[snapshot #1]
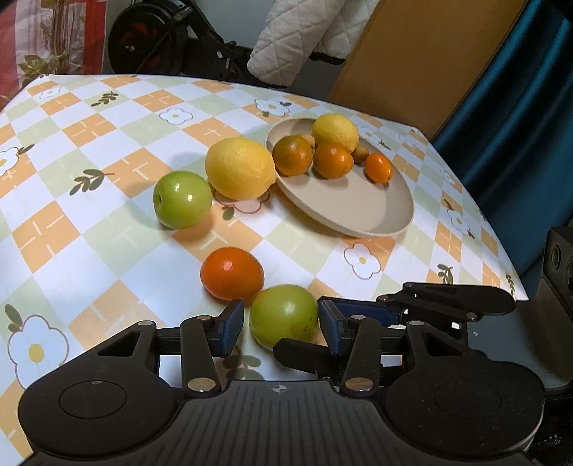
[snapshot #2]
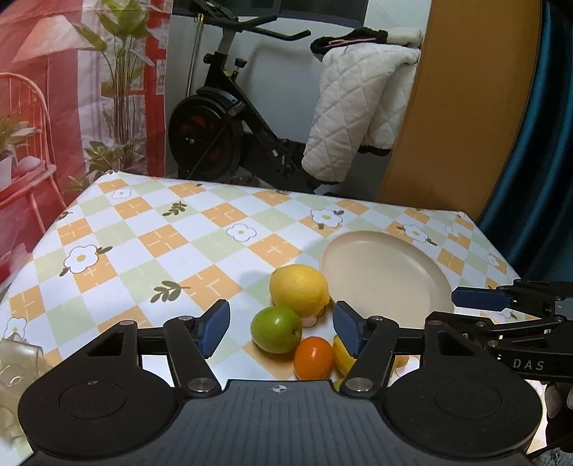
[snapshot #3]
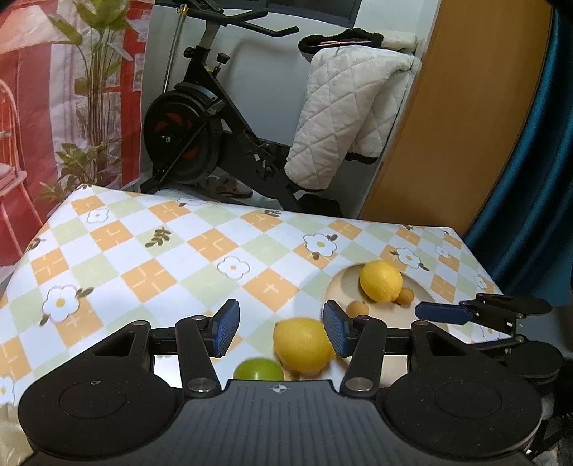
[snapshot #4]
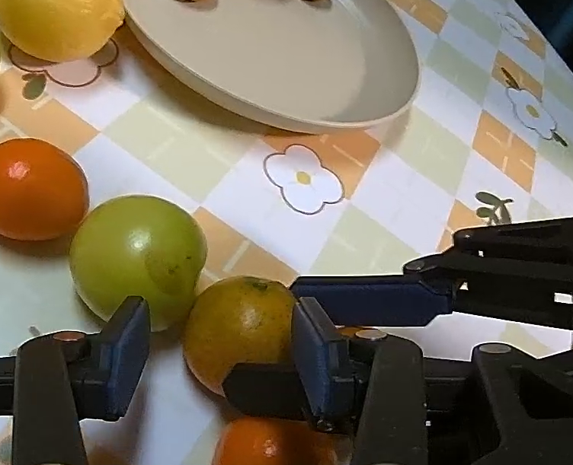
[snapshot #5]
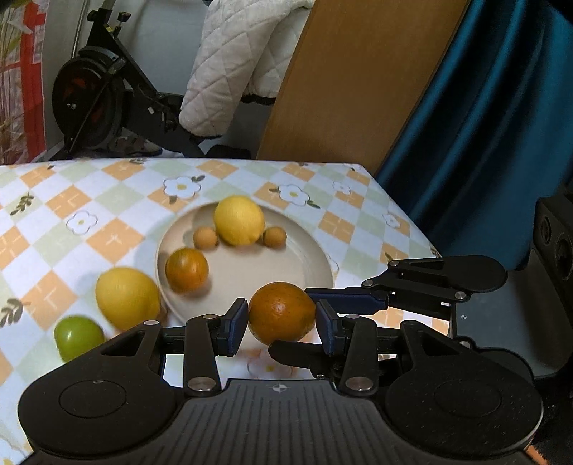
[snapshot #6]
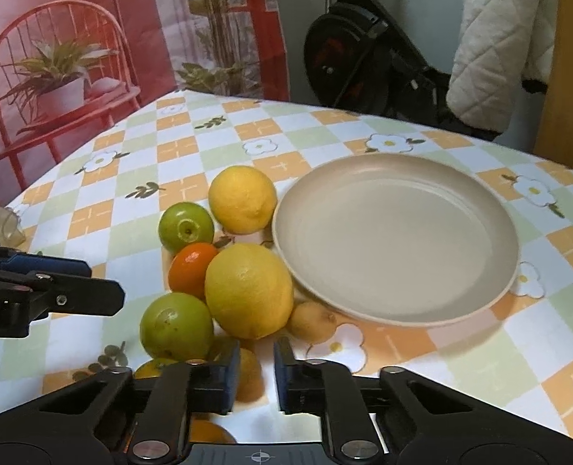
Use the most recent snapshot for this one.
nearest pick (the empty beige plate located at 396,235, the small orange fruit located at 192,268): small orange fruit
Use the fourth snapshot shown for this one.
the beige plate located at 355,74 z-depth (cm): 33.9
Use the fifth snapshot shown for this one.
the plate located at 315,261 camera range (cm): 32.5
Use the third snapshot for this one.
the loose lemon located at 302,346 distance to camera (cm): 23.5
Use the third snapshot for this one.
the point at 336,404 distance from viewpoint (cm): 5.1
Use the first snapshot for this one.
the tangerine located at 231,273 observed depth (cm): 16.7
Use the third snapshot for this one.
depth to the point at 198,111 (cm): 99.6
